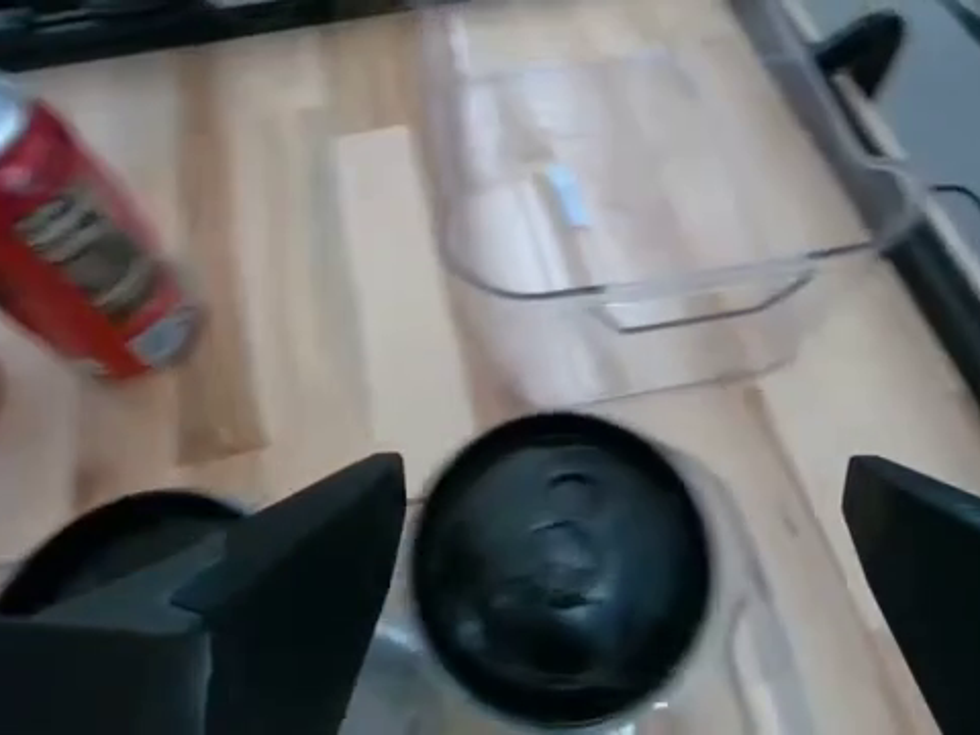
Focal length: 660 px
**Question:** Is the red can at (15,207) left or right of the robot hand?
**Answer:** Left, no doubt.

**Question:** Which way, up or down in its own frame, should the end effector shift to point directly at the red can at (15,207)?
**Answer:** Move the gripper up.

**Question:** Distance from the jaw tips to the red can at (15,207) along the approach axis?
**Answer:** It's 13cm.

